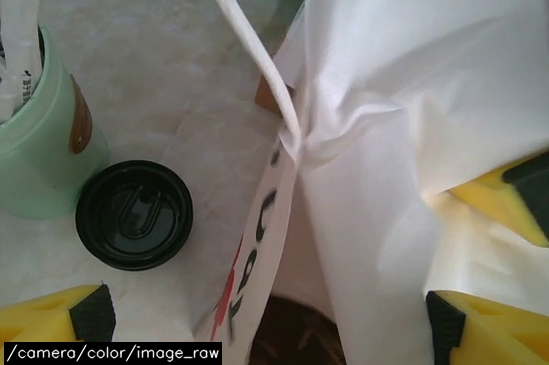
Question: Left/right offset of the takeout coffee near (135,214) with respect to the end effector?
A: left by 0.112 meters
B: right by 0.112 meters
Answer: A

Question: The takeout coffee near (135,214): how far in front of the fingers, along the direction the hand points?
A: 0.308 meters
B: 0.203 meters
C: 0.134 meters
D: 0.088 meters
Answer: B

